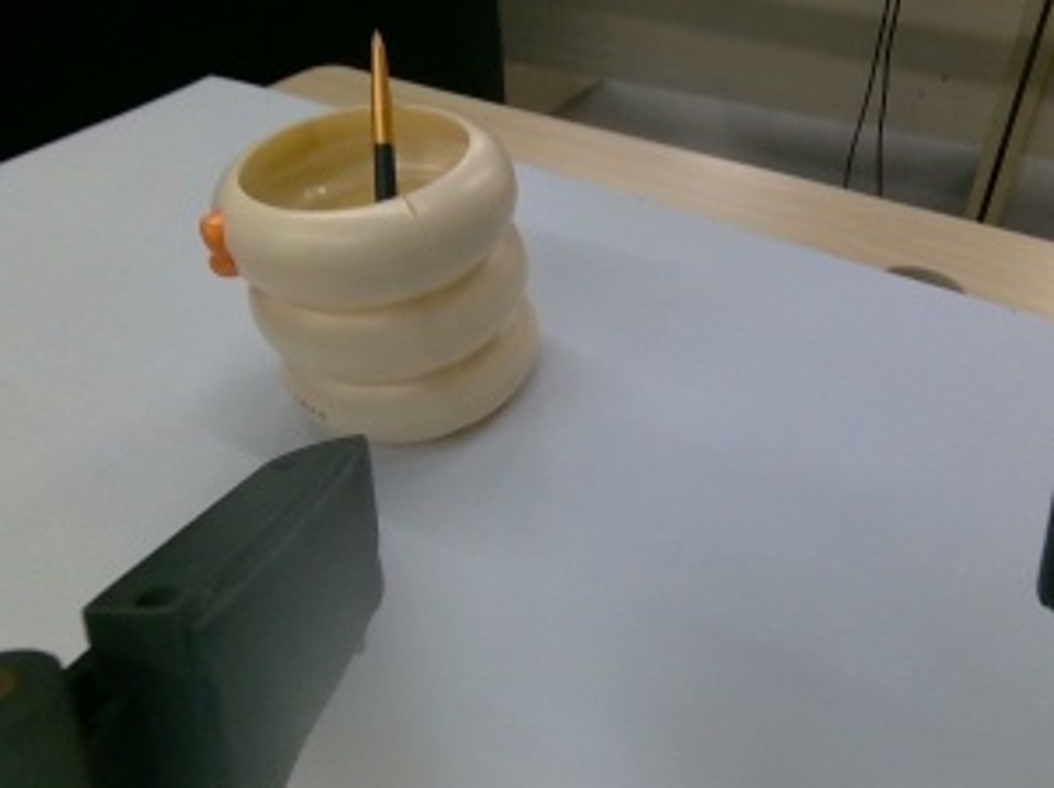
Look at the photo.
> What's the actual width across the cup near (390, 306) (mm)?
Approx. 96 mm
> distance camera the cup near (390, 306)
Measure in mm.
Approx. 248 mm
